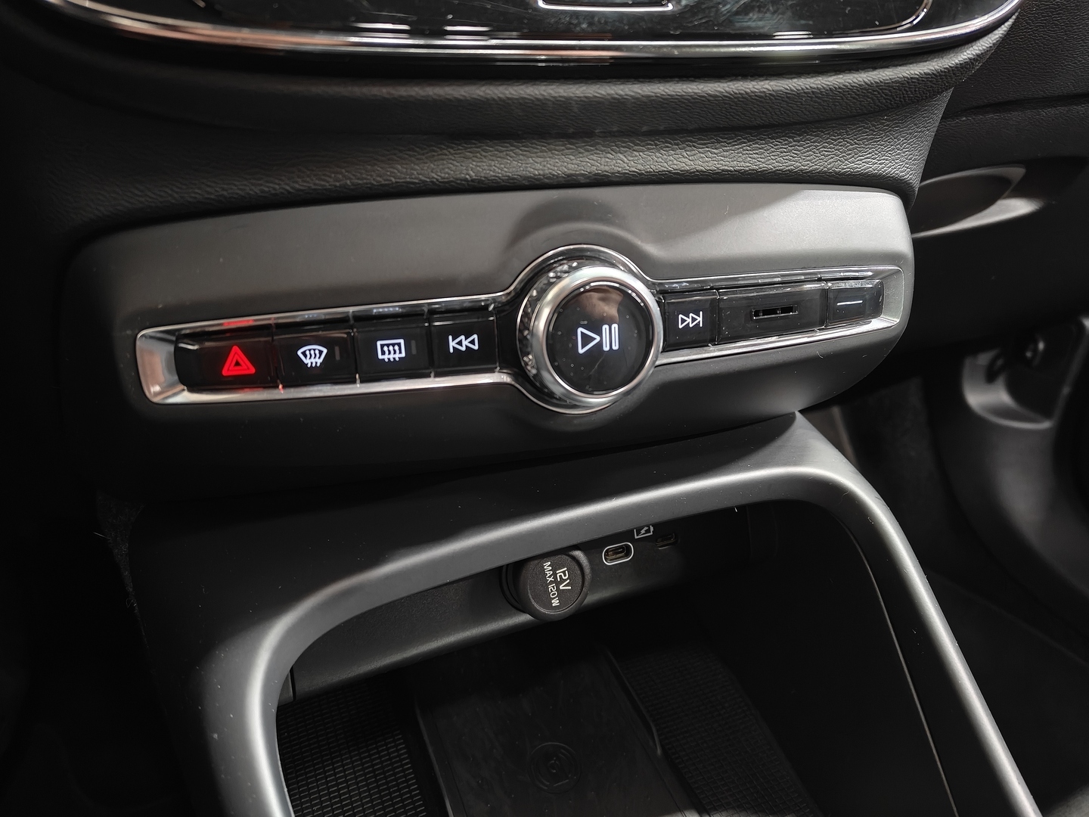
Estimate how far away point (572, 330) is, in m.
0.217
